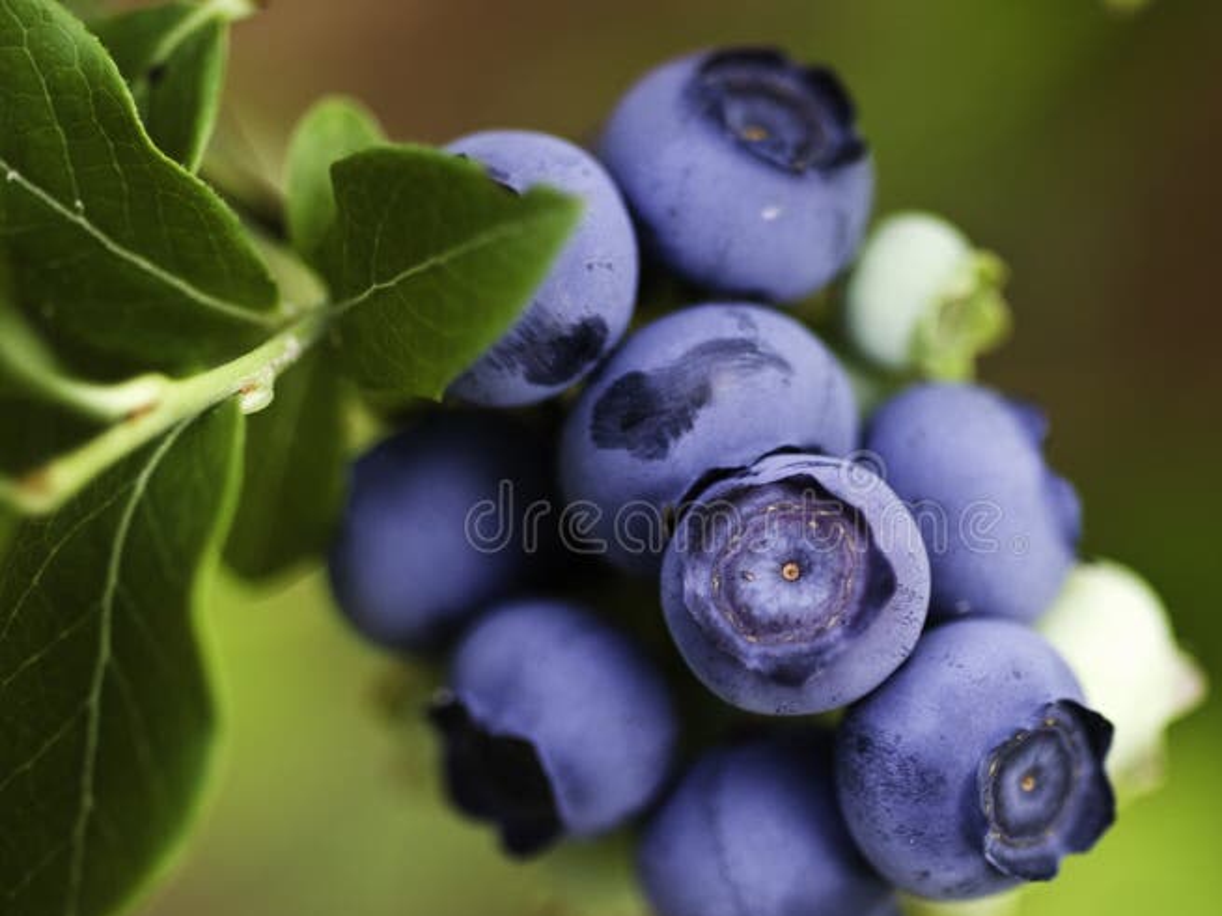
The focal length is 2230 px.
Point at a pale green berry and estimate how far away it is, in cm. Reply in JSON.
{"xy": [1124, 665], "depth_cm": 12.3}
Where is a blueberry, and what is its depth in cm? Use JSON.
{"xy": [694, 416], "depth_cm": 10.9}
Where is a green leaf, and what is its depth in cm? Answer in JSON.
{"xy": [431, 263], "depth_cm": 10.4}
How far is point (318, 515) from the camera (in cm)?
12.6
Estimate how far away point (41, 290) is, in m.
0.112
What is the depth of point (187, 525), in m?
0.103
